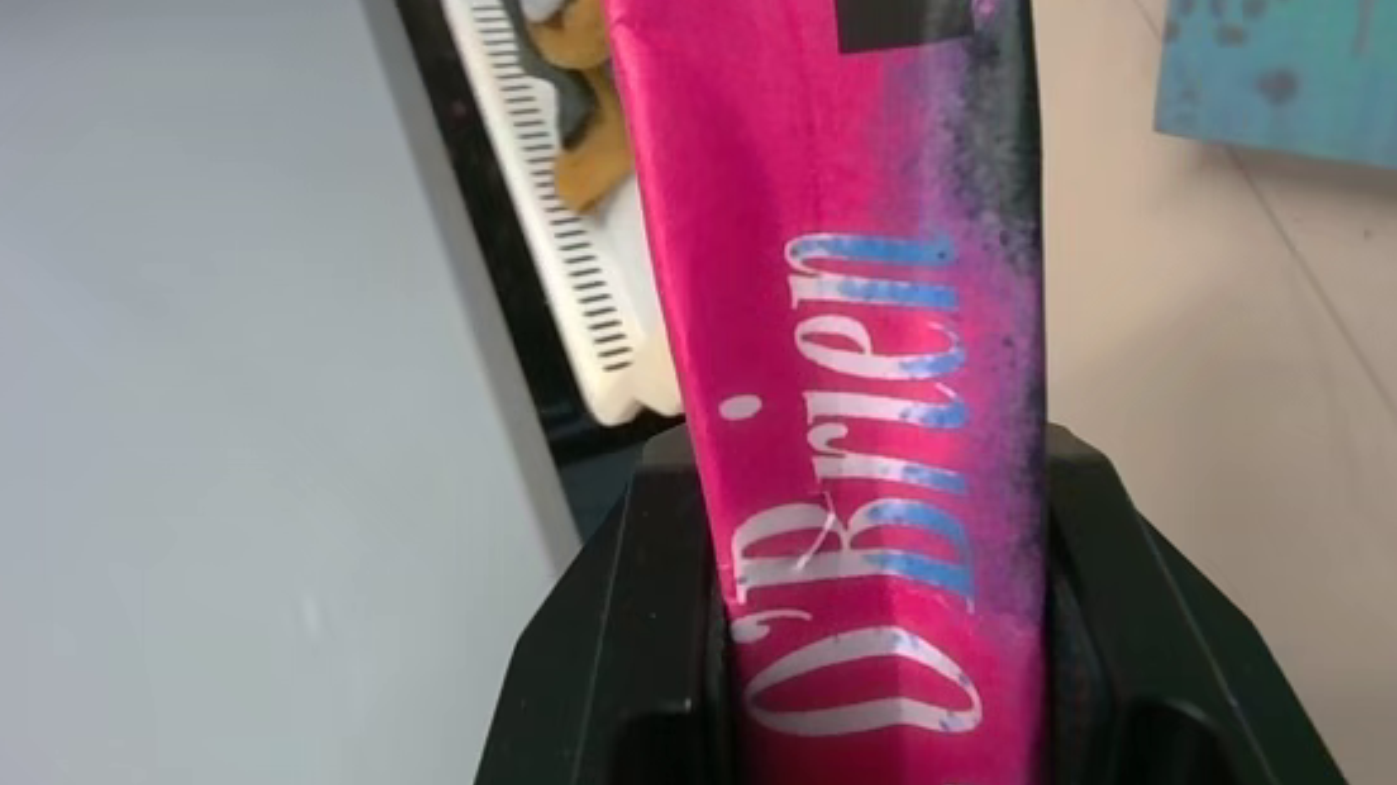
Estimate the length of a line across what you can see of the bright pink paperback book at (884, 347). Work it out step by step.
Physical size ≈ 2.3 cm
Edges: (674, 353), (1040, 343)
Size in pixels = √((1040 - 674)² + (353 - 343)²) = 366 px
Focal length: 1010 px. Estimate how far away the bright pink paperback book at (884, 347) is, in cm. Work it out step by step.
Depth = focal length × physical size / size in pixels = 1010 × 2.3 / 366 = 6.3 cm
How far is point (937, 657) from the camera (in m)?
0.065
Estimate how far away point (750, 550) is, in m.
0.064
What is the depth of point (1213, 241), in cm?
32.7
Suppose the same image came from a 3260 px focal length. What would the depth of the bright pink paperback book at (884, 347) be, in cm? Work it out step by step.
Depth = focal length × physical size / size in pixels = 3260 × 2.3 / 366 = 20.5 cm
